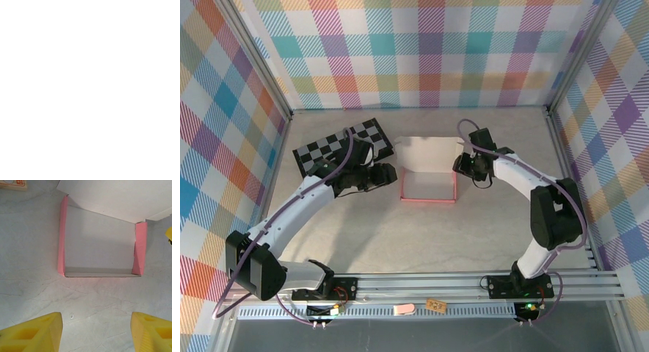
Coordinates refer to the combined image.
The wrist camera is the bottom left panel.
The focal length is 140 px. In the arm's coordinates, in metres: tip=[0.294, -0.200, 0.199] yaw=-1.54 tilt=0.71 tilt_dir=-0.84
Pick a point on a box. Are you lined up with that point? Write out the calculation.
Box: at (97, 244)
Going straight down, the gripper lands at: (38, 285)
Error right in the image ~ 0.119 m
Error up in the image ~ 0.078 m
Image right, in the arm's axes = (cos(yaw), sin(yaw)) = (cos(-1.54), sin(-1.54)) = (0.031, -1.000)
Image up, in the arm's axes = (-sin(yaw), cos(yaw)) = (1.000, 0.031)
Move = error right * image right + error up * image up = 0.119 * (0.031, -1.000) + 0.078 * (1.000, 0.031) = (0.082, -0.117) m
Target = tip + move = (0.294, -0.200) + (0.082, -0.117) = (0.376, -0.317) m
Length of the move = sqrt(0.082**2 + (-0.117)**2) = 0.143 m
Lined up (within 0.02 m)? 0.143 >= 0.02, so no
